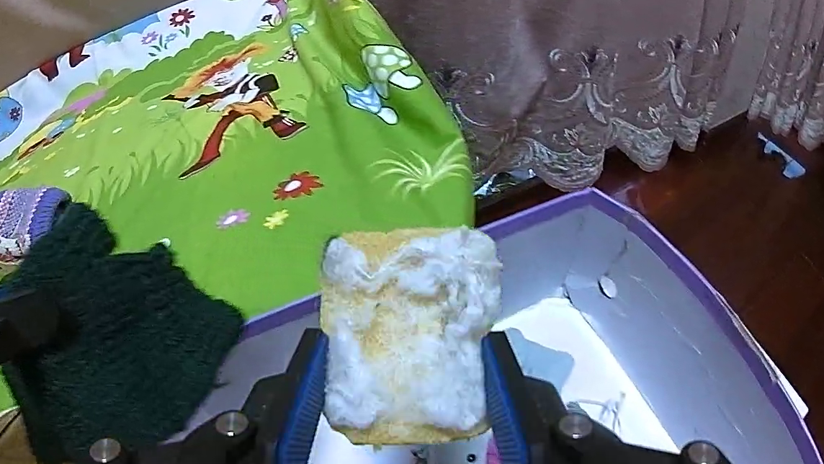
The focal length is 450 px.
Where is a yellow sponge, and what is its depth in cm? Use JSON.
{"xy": [410, 331], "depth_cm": 12.1}
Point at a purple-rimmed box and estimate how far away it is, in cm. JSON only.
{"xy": [753, 353], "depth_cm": 17.3}
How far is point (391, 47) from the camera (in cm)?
35.4
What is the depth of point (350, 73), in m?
0.393
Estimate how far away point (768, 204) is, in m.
0.999
